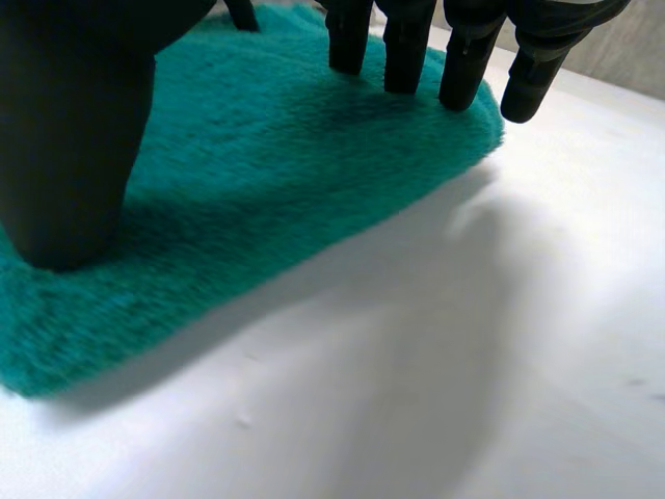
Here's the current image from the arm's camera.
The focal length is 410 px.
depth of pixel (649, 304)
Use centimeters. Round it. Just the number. 16
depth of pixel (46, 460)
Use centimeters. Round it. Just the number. 9
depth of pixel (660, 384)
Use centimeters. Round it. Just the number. 12
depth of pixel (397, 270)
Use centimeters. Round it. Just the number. 15
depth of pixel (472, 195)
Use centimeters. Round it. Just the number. 20
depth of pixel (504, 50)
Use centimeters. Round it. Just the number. 61
